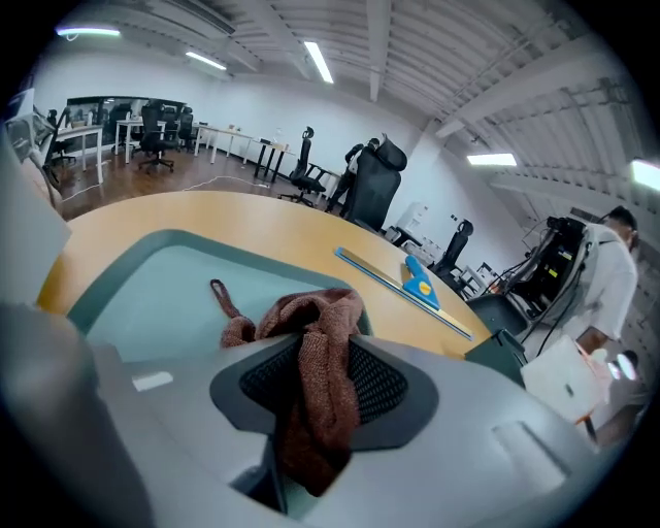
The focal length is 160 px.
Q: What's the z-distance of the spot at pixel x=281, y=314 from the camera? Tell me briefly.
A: It's about 0.11 meters away.
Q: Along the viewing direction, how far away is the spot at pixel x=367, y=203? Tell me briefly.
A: It's roughly 0.98 meters from the lens.
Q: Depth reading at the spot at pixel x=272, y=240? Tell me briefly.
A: I'd estimate 0.21 meters.
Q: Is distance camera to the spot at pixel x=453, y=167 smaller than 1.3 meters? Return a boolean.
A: False
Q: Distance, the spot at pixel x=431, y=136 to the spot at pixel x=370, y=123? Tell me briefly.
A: Around 1.36 meters, point to point.
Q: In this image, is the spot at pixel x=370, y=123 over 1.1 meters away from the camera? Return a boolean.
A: True
